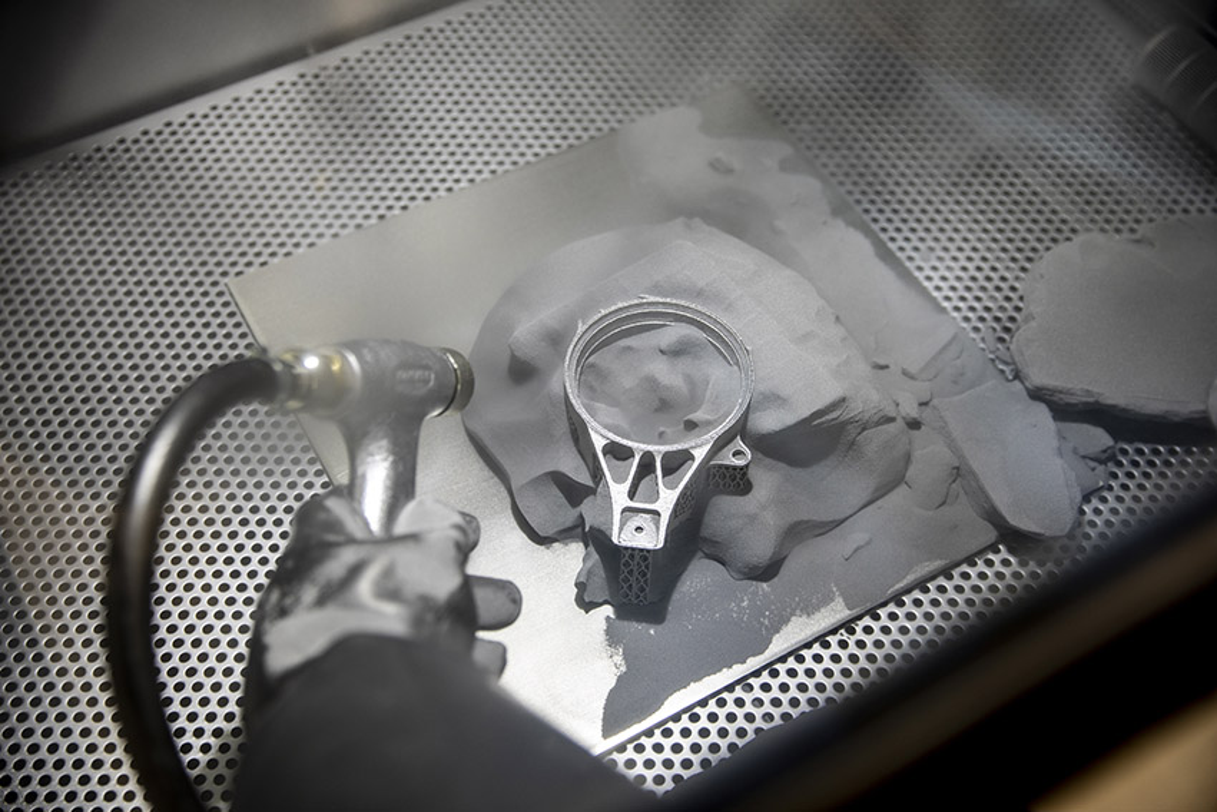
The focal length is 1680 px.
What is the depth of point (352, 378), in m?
0.79
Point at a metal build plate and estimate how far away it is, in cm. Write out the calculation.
Pixel: (448, 312)
Opposite edges: (500, 181), (735, 679)
Span in pixels = √((735 - 500)² + (679 - 181)²) = 551 px
Real span ≈ 31.8 cm
Distance = focal length × real span / span in pixels = 1680 × 31.8 / 551 = 97.0 cm
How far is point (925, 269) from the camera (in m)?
1.01
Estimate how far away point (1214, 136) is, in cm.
105.2
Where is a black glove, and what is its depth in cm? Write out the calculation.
Pixel: (375, 589)
Opposite edges: (261, 606), (510, 583)
Span in pixels = √((510 - 261)² + (606 - 583)²) = 250 px
Real span ≈ 11.2 cm
Distance = focal length × real span / span in pixels = 1680 × 11.2 / 250 = 75.3 cm
